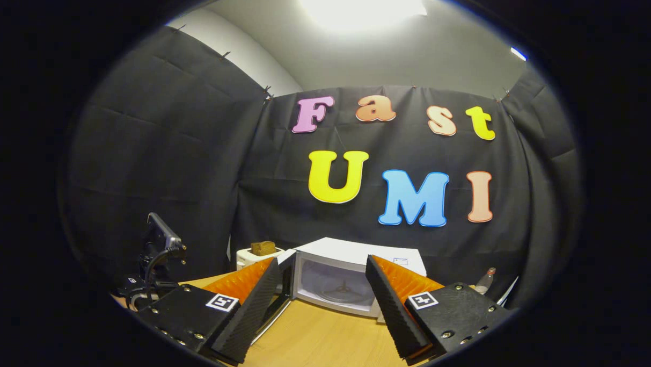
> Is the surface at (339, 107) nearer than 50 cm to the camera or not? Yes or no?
no
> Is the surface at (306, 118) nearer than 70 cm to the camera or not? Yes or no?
no
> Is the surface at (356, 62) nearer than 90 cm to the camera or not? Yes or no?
no
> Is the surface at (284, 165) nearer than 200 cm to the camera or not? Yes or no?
yes
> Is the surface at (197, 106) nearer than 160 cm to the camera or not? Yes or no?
yes
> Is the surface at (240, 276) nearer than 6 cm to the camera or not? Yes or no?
no
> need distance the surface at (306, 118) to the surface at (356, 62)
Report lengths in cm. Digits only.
149.3
